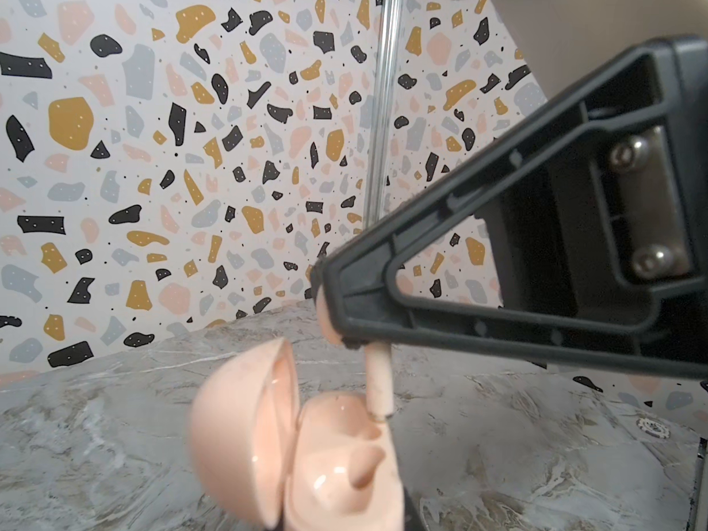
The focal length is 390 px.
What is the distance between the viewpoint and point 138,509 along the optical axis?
35.7cm

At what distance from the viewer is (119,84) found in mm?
562

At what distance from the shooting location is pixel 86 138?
1.796 feet

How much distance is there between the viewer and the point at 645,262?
0.272 feet

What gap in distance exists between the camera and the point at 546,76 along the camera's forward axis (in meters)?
0.124

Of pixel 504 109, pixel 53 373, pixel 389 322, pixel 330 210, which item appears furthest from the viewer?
pixel 330 210

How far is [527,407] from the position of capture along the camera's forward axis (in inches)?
23.20

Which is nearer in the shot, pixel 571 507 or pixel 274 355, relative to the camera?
pixel 274 355

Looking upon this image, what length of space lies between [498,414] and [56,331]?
2.211 feet

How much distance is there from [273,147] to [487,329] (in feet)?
2.456

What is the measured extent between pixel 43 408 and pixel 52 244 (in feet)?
0.702

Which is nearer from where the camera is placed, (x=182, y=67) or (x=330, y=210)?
(x=182, y=67)

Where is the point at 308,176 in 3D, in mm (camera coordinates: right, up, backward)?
(-101, 177, -854)

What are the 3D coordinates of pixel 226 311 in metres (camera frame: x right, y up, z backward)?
(-0.263, -0.091, -0.781)

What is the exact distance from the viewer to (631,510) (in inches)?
16.66

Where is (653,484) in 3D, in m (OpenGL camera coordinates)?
(0.363, -0.249, -0.465)

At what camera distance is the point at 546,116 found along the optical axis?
8.3 cm

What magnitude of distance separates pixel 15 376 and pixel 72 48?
1.430ft

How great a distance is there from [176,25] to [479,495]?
2.389 ft

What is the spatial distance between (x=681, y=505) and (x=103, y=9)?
3.013 ft

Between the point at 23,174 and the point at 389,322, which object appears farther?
the point at 23,174

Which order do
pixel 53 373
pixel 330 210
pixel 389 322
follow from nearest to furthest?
pixel 389 322, pixel 53 373, pixel 330 210

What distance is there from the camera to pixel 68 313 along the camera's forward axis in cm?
57.5
